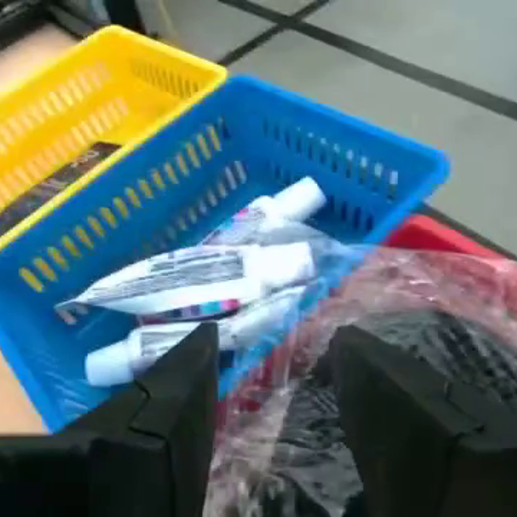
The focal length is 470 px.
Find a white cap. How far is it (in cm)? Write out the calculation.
Pixel: (300, 200)
Edge pixels: (281, 213), (318, 188)
Apparent span = sqrt((318 - 281)**2 + (213 - 188)**2) = 45 px
Physical span ~ 1.9 cm
Depth = focal length * physical span / apparent span = 470 * 1.9 / 45 = 19.8 cm
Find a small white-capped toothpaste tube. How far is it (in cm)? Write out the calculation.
Pixel: (185, 277)
Edge pixels: (86, 289), (313, 266)
Apparent span = sqrt((313 - 86)**2 + (289 - 266)**2) = 228 px
Physical span ~ 8.5 cm
Depth = focal length * physical span / apparent span = 470 * 8.5 / 228 = 17.5 cm
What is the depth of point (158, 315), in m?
0.169
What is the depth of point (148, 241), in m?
0.216
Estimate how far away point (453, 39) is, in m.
1.594
